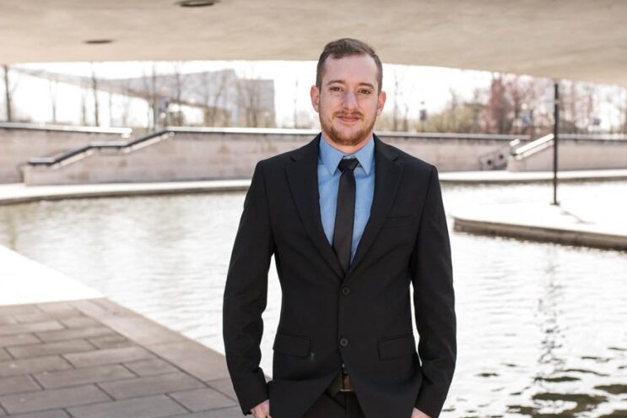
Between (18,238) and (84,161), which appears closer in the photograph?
(18,238)

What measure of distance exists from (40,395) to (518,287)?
724 centimetres

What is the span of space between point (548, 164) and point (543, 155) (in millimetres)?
503

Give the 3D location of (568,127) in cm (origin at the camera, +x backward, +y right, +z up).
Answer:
(-6452, 1811, 582)

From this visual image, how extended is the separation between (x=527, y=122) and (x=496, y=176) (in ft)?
62.9

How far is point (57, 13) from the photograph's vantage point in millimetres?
9028

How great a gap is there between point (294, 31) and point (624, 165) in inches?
1727

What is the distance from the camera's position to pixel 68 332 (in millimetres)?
8663

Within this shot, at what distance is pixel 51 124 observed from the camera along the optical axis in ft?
172

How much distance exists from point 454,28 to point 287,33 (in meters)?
1.94

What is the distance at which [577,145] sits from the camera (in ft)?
161

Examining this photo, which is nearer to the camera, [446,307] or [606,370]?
[446,307]

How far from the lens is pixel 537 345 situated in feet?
29.2

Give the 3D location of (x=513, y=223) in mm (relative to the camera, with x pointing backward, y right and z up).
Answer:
(-17830, 3921, -281)

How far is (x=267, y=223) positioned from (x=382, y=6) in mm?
6415

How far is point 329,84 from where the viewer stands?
2.70 metres

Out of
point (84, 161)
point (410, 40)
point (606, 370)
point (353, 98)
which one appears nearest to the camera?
point (353, 98)

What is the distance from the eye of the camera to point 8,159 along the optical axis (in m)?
39.9

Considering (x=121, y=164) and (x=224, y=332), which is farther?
(x=121, y=164)

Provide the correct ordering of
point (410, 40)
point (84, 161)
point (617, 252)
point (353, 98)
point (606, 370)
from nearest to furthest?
1. point (353, 98)
2. point (606, 370)
3. point (410, 40)
4. point (617, 252)
5. point (84, 161)

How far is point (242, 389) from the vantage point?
2746 millimetres

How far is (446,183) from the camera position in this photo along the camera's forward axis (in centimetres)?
3647

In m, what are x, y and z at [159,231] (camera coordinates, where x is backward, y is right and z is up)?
(-19.34, -3.22, -0.48)
